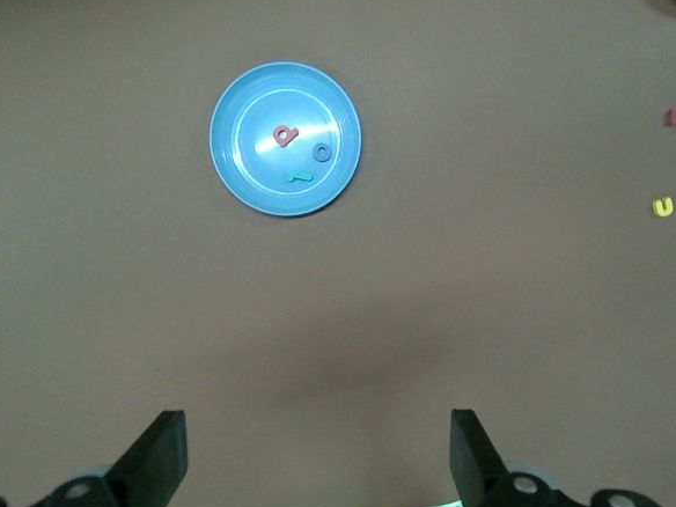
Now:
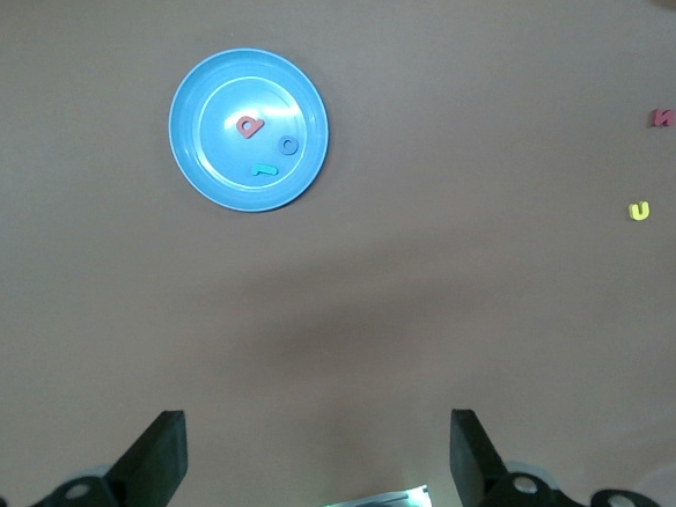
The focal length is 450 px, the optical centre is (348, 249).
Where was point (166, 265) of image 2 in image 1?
[203, 272]
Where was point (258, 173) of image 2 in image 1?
[294, 179]
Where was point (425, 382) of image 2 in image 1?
[461, 386]
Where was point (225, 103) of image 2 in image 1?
[262, 114]
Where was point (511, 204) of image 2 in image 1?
[537, 204]
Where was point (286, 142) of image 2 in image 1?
[320, 150]
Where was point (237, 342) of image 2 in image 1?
[273, 348]
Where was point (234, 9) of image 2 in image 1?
[270, 28]
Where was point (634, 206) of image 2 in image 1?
[658, 202]
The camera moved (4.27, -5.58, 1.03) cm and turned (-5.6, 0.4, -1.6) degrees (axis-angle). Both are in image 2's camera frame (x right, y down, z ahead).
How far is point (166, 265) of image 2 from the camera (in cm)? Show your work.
In image 1: (203, 272)
Lens distortion: small
Without the rotation = (203, 272) rotated by (5.6, -0.4, 1.6) degrees = (200, 224)
Parallax in y = 224 - 265 = -41 px
Pixels from centre = 224 - 249 = -25 px
Depth = (focal length × move down - pixels from centre × move ahead) / parallax = (450 × (-5.58) - (-25) × 1.03) / (-41) = (-2511 - (-25.75)) / (-41) = -2485.25 / (-41) = 60.6 cm
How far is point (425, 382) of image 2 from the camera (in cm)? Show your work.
In image 1: (461, 386)
Lens distortion: small
Without the rotation = (461, 386) rotated by (5.6, -0.4, 1.6) degrees = (452, 342)
Parallax in y = 342 - 382 = -40 px
Pixels from centre = 342 - 249 = 93 px
Depth = (focal length × move down - pixels from centre × move ahead) / parallax = (450 × (-5.58) - 93 × 1.03) / (-40) = (-2511 - 95.79) / (-40) = -2606.79 / (-40) = 65.2 cm
